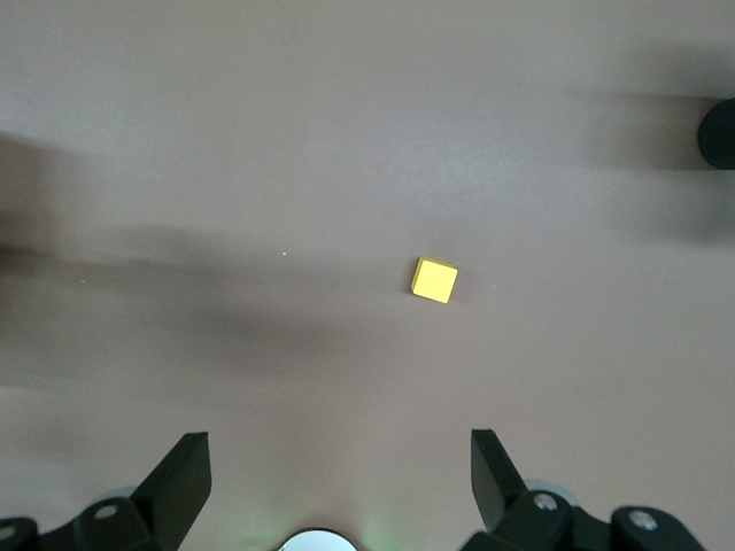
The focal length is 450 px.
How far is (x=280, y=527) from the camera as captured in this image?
73.3cm

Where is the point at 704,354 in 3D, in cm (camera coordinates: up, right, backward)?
(-11.5, 49.9, -65.7)

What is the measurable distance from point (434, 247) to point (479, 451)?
522mm

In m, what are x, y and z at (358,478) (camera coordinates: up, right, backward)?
(-0.323, -0.019, -0.713)

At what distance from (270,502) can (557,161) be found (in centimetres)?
69.1

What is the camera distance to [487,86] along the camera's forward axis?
23.96 inches

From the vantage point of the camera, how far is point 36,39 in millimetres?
620

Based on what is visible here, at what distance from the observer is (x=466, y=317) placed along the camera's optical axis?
66.3 cm

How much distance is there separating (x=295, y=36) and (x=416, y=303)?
412mm

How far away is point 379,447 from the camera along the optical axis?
70.2 centimetres

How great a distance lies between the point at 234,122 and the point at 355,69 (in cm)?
18.5

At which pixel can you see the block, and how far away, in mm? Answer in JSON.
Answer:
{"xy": [435, 280], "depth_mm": 608}

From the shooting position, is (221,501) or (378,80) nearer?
(378,80)

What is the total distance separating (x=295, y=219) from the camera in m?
0.65

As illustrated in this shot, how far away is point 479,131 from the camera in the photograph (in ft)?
2.03

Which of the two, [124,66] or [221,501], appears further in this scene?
[221,501]

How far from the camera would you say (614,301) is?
2.131 feet
